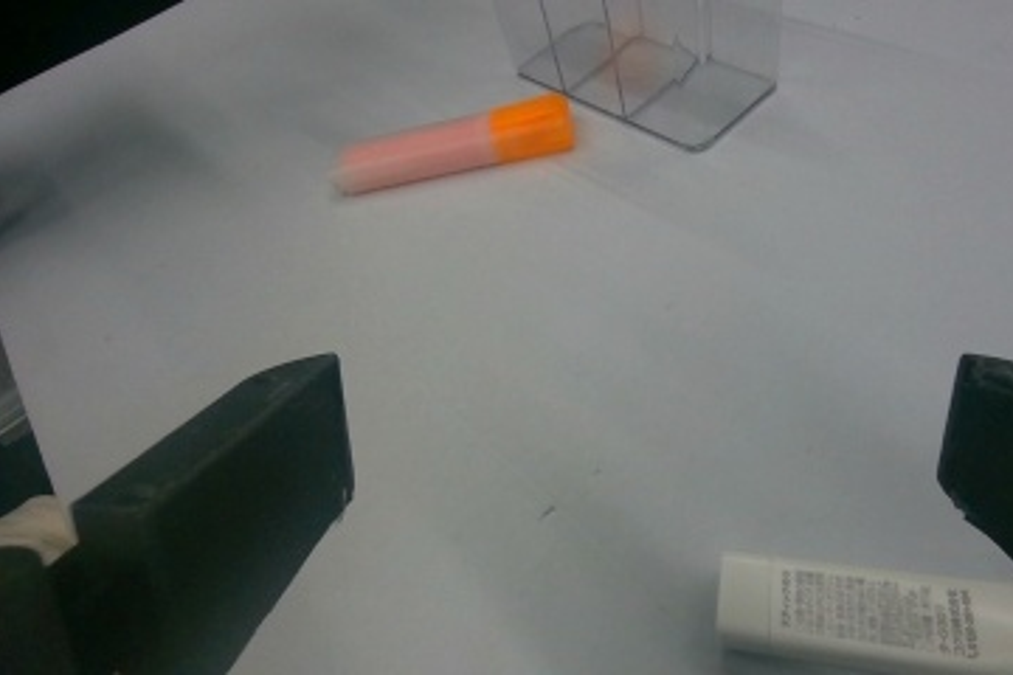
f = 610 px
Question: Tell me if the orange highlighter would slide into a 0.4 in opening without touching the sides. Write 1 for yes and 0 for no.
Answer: 0

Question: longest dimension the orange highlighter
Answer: The maximum extent of the orange highlighter is roughly 4.5 in.

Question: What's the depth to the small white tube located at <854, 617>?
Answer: The small white tube located at <854, 617> sits 5.1 in from the camera.

